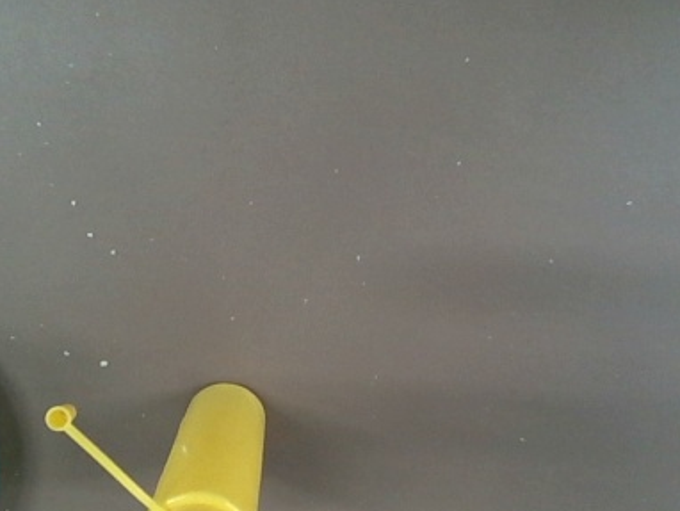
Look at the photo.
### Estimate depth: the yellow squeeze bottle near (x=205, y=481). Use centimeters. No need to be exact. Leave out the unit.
29

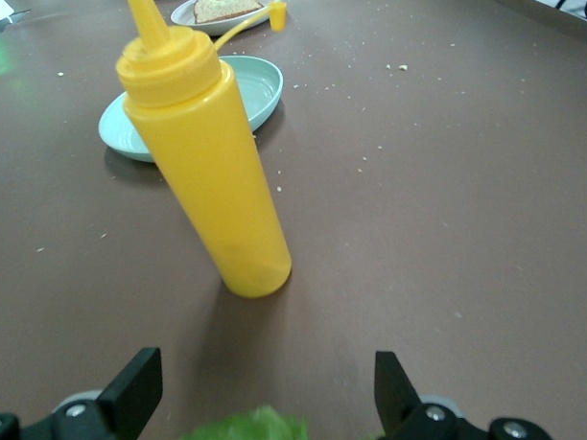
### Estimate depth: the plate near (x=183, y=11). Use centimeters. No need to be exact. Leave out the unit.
65

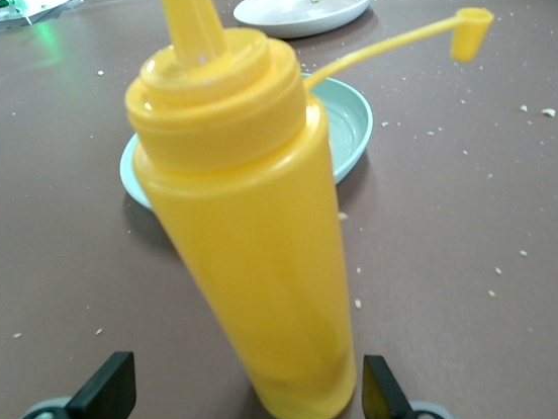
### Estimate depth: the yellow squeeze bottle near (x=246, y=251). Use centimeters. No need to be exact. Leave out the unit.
9

